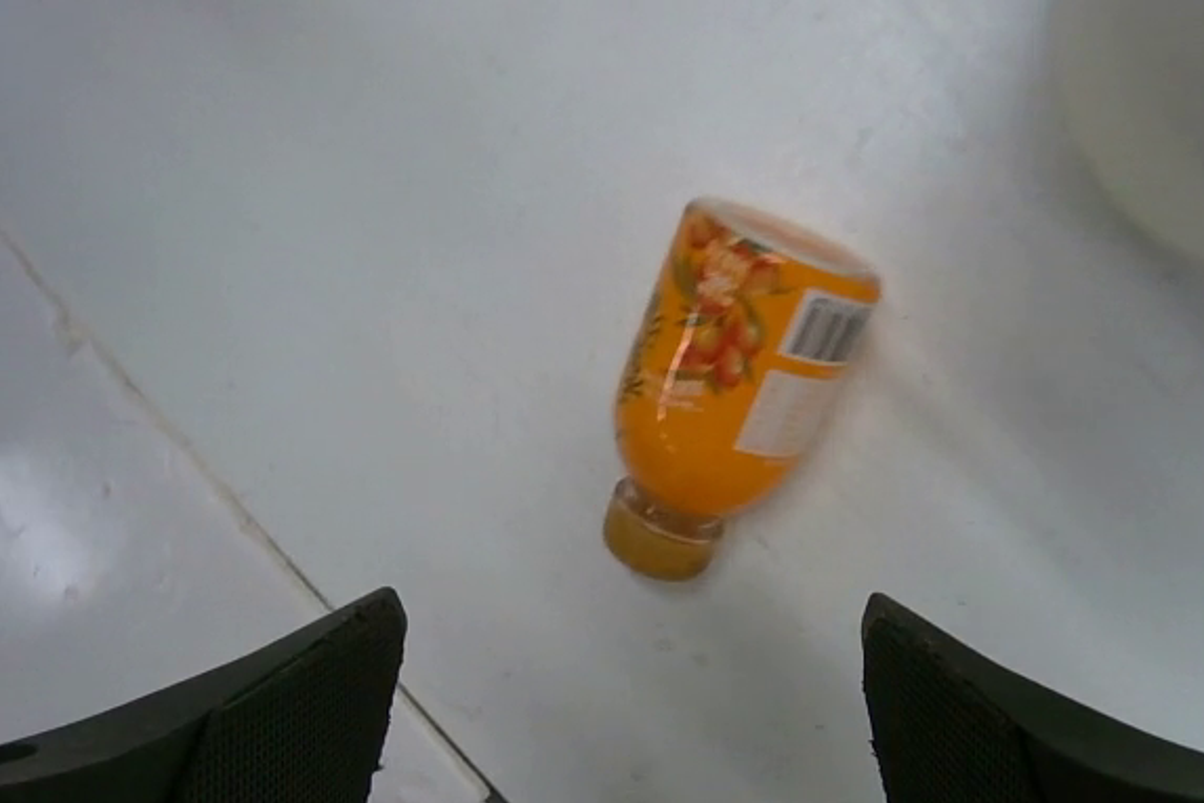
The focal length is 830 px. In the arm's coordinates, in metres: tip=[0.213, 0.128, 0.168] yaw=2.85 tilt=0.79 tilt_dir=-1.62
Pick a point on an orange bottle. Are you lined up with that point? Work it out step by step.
Orange bottle: pixel (759, 305)
Where the gripper would land if lowered straight down: (736, 520)
Error right in the image ~ 0.011 m
Error up in the image ~ 0.064 m
Image right, in the arm's axes = (cos(yaw), sin(yaw)) = (cos(2.85), sin(2.85)) = (-0.958, 0.287)
Image up, in the arm's axes = (-sin(yaw), cos(yaw)) = (-0.287, -0.958)
Move = error right * image right + error up * image up = 0.011 * (-0.958, 0.287) + 0.064 * (-0.287, -0.958) = (-0.029, -0.058) m
Target = tip + move = (0.213, 0.128) + (-0.029, -0.058) = (0.184, 0.070) m
Distance to move = sqrt((-0.029)**2 + (-0.058)**2) = 0.065 m
Lined up (within 0.02 m)? 0.065 >= 0.02, so no
